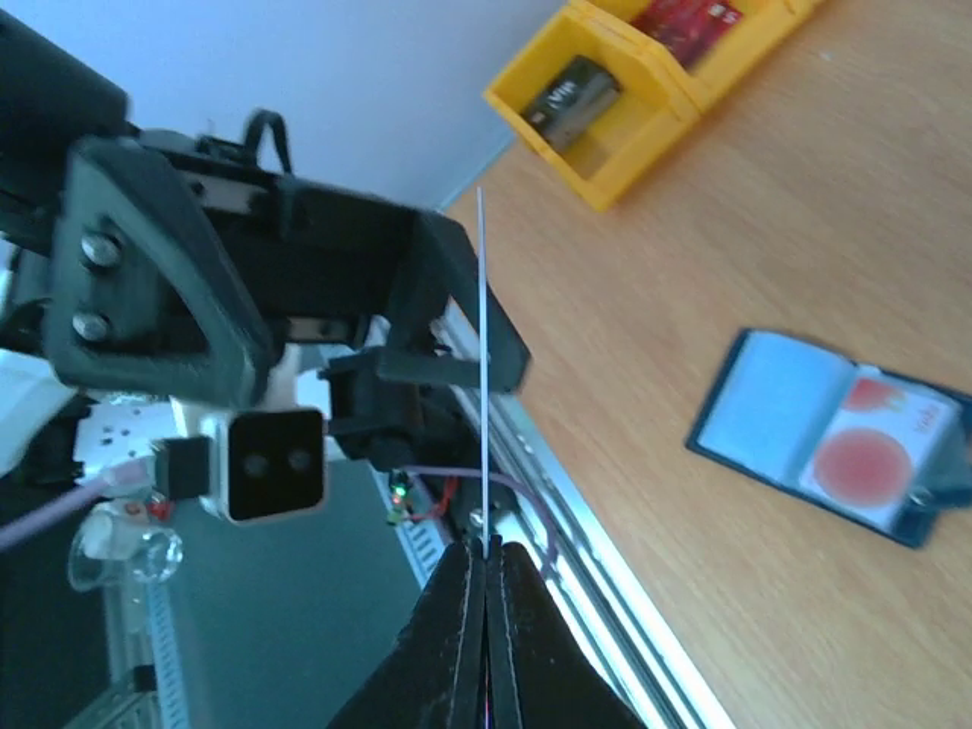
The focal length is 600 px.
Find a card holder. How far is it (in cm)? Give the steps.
Position in the image: (855, 439)
Edges: (814, 504), (874, 367)
Apparent size = √((874 − 814)² + (504 − 367)²) = 150 px
True size ≈ 10.2 cm
Distance = focal length × true size ÷ apparent size = 600 × 10.2 ÷ 150 = 40.8 cm
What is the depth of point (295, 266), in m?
0.206
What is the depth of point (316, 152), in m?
0.653
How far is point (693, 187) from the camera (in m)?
0.527
